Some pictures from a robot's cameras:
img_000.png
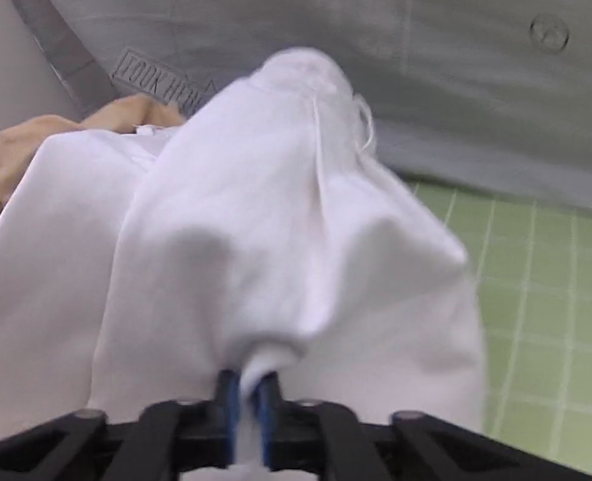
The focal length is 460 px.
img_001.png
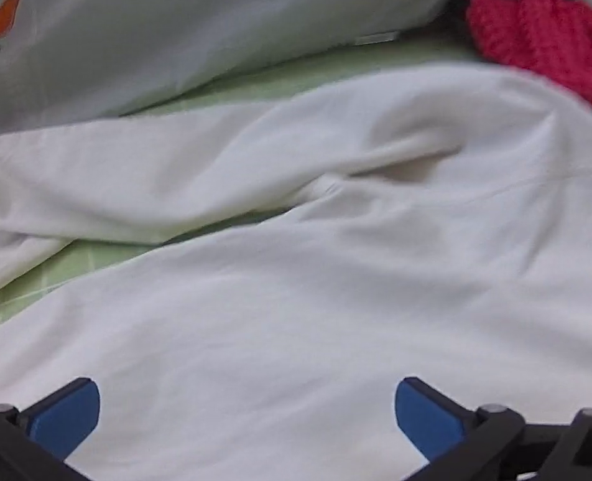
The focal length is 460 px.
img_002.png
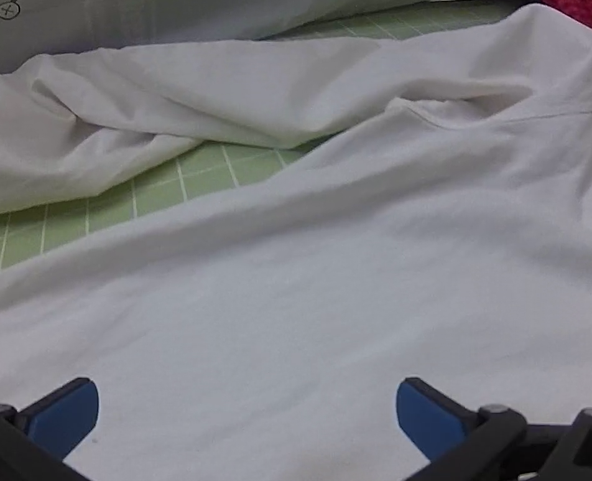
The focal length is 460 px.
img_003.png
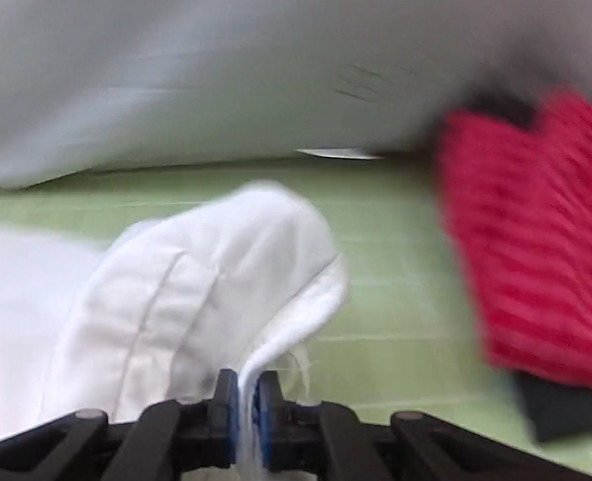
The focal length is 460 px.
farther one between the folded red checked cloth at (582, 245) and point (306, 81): point (306, 81)
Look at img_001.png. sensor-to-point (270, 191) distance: 11.8 inches
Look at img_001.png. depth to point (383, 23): 20.3 inches
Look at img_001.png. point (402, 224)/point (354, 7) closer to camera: point (402, 224)
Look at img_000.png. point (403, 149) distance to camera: 17.3 inches
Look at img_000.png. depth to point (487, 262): 13.7 inches
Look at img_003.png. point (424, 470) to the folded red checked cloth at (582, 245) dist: 8.1 inches
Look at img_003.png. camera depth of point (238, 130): 14.0 inches
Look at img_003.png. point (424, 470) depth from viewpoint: 2.7 inches
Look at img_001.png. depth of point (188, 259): 11.0 inches
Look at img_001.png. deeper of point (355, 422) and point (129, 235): point (129, 235)
